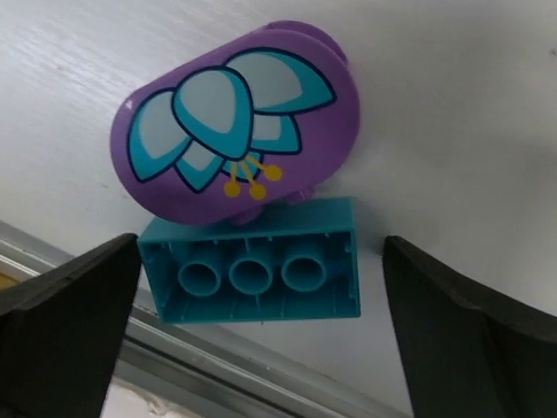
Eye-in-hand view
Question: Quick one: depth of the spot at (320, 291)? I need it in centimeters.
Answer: 14.1 centimeters.

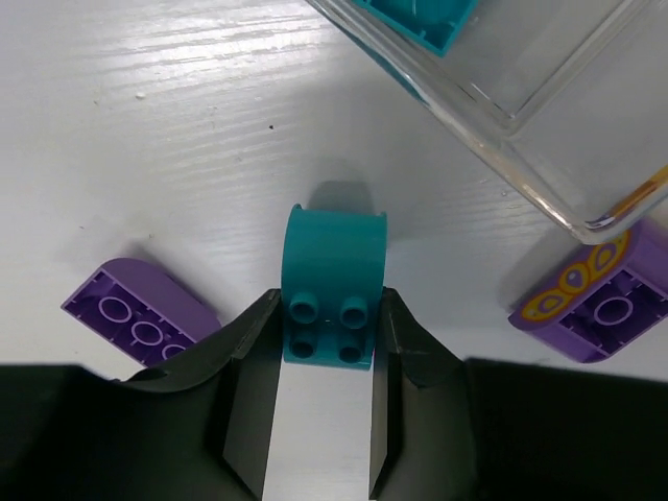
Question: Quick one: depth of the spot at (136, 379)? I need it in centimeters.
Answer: 7.1 centimeters.

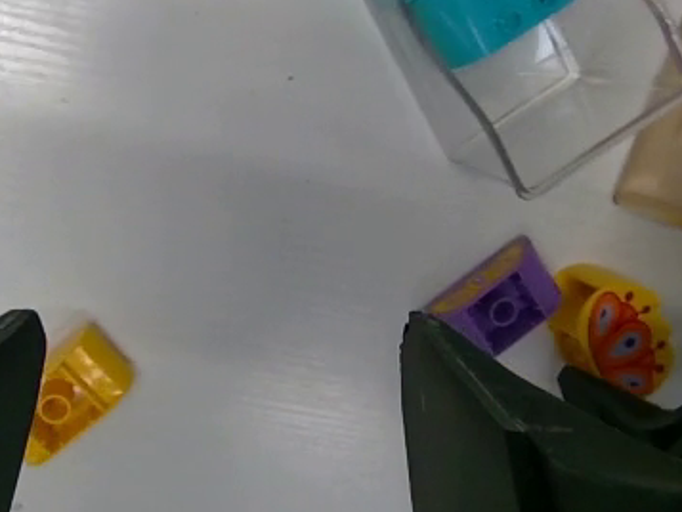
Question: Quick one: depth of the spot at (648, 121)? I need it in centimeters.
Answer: 35.0 centimeters.

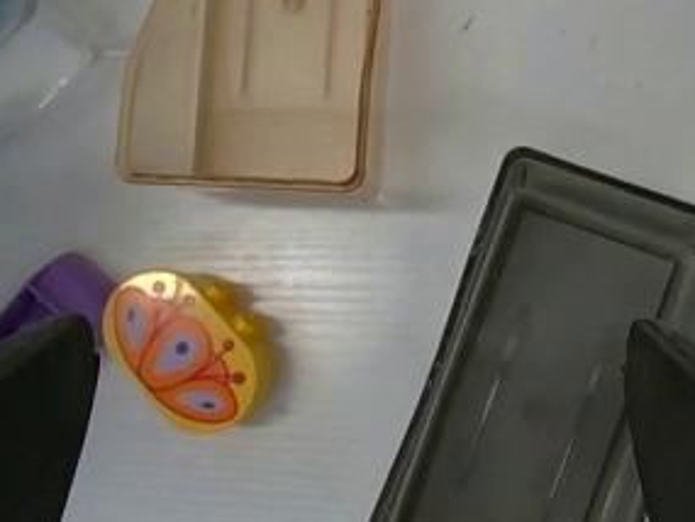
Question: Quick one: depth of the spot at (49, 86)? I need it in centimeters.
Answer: 38.0 centimeters.

